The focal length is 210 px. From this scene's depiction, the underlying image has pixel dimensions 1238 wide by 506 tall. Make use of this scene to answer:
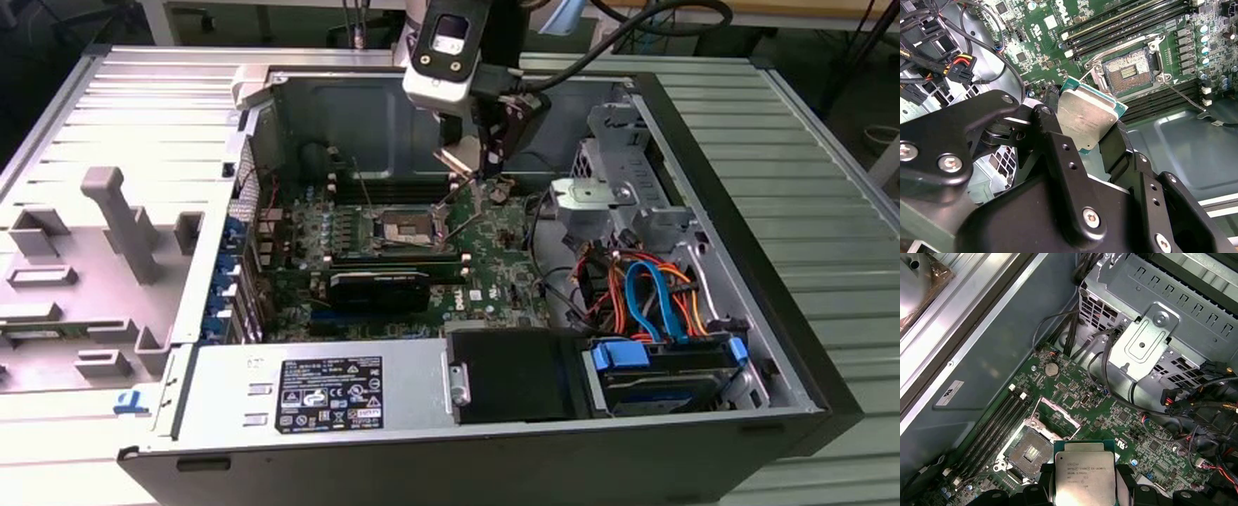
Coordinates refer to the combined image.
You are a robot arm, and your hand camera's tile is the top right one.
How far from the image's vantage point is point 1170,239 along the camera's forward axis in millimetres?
72

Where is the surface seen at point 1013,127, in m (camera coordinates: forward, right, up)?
(0.110, -0.029, 0.000)

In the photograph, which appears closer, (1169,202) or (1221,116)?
(1169,202)

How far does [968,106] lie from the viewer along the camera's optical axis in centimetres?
9.1

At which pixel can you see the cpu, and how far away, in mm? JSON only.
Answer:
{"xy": [1086, 117], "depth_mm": 150}

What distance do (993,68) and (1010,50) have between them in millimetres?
42

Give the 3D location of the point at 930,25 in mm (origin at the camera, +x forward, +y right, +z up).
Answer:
(194, -127, 93)

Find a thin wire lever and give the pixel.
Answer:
[1183,96]

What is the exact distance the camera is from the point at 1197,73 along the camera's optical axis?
280 mm

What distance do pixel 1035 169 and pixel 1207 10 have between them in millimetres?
268

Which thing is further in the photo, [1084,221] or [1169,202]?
[1169,202]

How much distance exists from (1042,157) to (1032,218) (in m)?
0.03

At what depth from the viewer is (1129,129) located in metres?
0.33

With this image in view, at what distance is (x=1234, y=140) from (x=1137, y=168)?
21.3 cm

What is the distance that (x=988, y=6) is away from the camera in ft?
0.78

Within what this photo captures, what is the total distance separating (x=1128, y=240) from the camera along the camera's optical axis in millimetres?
73

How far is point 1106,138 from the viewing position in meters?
0.16

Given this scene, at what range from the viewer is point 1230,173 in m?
0.22

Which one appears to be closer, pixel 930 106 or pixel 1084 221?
pixel 1084 221
